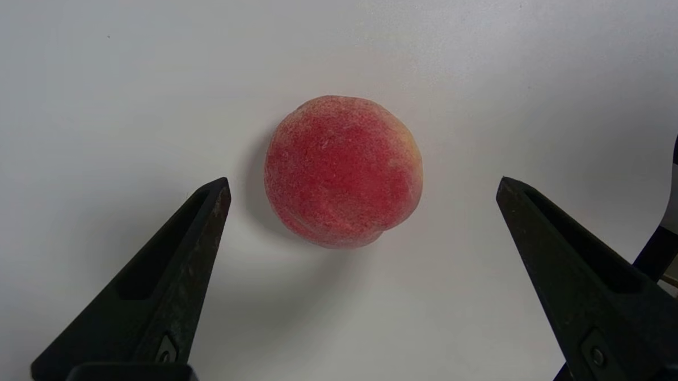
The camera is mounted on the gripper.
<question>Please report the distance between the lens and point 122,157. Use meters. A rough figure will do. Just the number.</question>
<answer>0.21</answer>
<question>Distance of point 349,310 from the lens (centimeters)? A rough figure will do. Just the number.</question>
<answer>24</answer>
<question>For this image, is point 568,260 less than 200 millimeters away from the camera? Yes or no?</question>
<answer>Yes.</answer>
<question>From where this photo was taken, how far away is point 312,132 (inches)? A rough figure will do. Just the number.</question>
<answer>6</answer>
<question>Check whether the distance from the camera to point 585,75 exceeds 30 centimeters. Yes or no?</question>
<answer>No.</answer>
